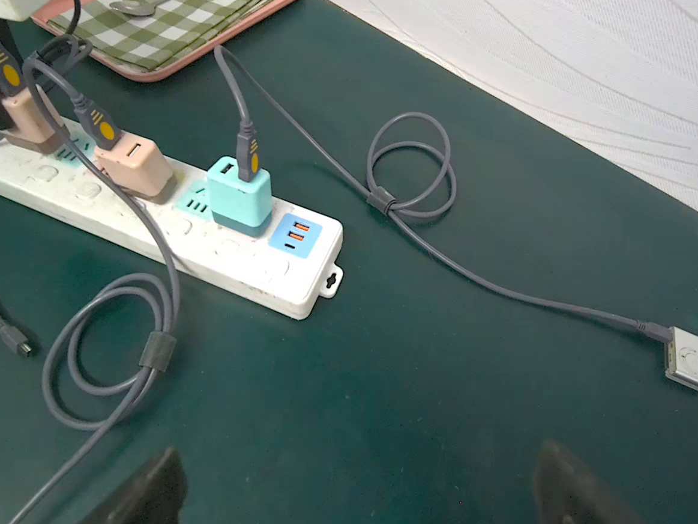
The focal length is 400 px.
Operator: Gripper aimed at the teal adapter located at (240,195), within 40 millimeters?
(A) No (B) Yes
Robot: (A)
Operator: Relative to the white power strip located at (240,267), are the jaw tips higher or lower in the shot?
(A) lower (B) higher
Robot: (A)
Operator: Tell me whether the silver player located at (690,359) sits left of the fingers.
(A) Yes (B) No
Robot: (B)
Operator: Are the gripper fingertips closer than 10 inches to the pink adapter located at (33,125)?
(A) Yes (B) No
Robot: (B)
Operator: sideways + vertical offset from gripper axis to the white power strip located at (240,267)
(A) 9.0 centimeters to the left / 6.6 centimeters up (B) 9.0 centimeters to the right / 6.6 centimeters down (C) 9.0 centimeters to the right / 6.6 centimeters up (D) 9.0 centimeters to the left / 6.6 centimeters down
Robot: (D)
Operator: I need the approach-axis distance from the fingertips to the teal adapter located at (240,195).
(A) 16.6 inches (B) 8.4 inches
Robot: (B)
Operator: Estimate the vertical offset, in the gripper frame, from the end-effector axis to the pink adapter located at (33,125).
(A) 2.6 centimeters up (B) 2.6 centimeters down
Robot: (A)
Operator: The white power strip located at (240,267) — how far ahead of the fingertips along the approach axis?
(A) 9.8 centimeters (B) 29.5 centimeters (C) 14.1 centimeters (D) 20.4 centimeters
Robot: (D)
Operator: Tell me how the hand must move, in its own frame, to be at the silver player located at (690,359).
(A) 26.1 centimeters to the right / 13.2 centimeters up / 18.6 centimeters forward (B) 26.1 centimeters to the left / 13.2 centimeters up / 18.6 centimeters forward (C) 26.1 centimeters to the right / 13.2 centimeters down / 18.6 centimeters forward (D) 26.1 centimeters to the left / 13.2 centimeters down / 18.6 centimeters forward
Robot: (C)
